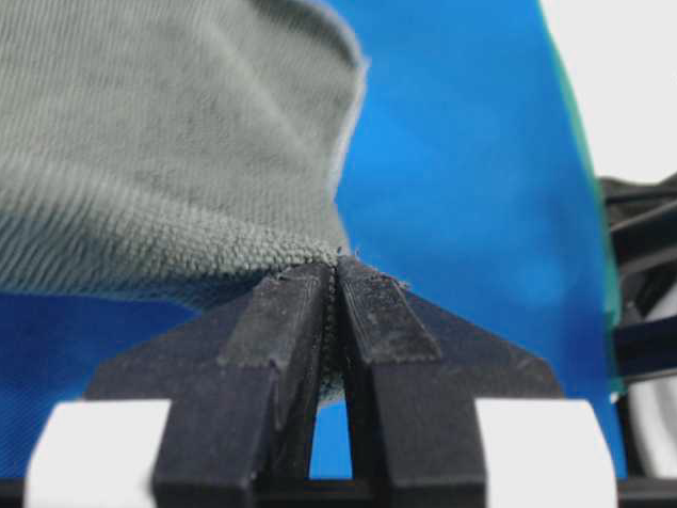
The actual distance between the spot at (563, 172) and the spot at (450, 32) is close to 8.5 cm.
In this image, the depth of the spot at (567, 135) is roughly 33.1 cm.
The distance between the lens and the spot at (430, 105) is 30.0 cm.
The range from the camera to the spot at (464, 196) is 29.3 cm.
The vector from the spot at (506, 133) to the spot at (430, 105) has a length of 4.1 cm.
